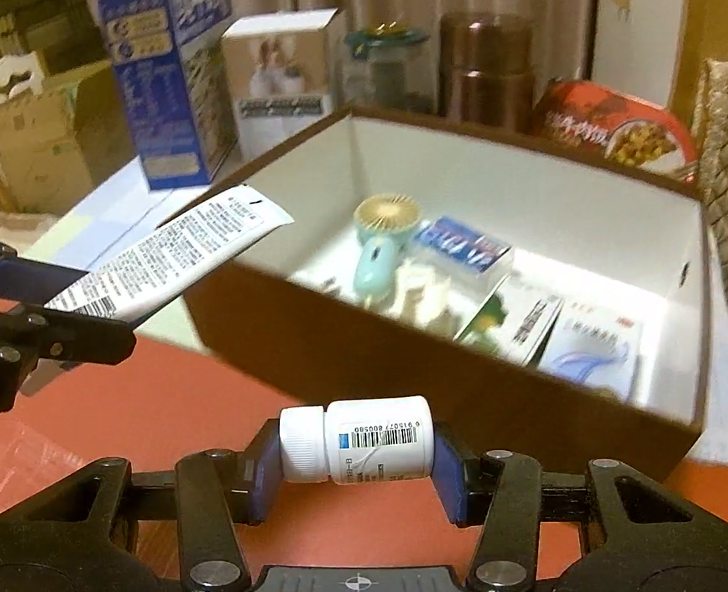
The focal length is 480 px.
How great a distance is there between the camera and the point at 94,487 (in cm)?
7.6

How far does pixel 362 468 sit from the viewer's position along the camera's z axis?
0.123 metres

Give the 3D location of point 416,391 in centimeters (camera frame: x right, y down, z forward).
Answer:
(2.8, 5.0, 25.2)

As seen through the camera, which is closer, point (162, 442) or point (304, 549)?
point (304, 549)

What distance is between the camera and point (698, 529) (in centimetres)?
5.7

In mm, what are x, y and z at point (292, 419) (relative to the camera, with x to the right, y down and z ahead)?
(-19, 33, 128)

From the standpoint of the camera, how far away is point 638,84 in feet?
2.185

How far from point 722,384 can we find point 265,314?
1.159 ft

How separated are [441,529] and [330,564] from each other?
0.224 ft

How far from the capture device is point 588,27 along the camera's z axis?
110.3 cm

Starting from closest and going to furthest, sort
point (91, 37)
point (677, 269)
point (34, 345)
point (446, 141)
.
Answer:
point (34, 345)
point (677, 269)
point (446, 141)
point (91, 37)

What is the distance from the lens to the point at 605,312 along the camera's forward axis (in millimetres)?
325

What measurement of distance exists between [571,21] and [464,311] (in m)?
1.196

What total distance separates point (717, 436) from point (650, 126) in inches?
12.86

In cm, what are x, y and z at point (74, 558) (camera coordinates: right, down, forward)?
(-4.0, 3.6, 5.2)

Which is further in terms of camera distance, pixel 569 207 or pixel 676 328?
pixel 569 207

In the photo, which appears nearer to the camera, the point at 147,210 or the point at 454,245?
the point at 454,245

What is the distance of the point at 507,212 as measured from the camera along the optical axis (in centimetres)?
43.1

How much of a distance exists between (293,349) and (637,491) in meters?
0.242

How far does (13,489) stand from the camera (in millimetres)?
278

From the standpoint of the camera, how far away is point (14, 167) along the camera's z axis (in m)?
1.122

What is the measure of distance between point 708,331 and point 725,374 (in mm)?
165

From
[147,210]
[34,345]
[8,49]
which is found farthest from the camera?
[8,49]
